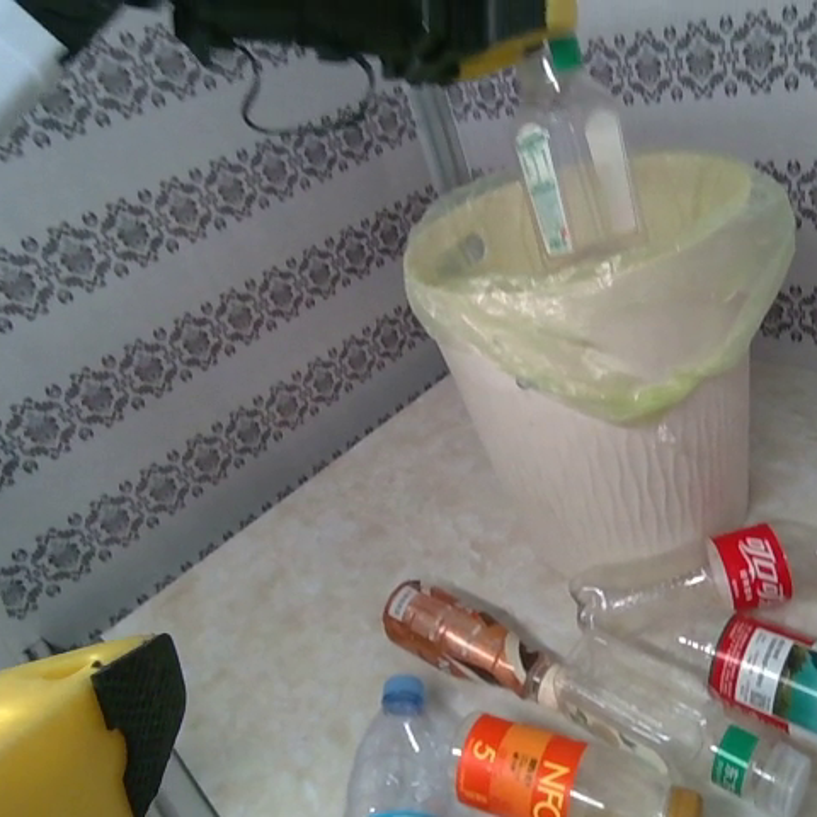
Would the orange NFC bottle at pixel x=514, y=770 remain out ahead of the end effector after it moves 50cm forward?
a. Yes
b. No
b
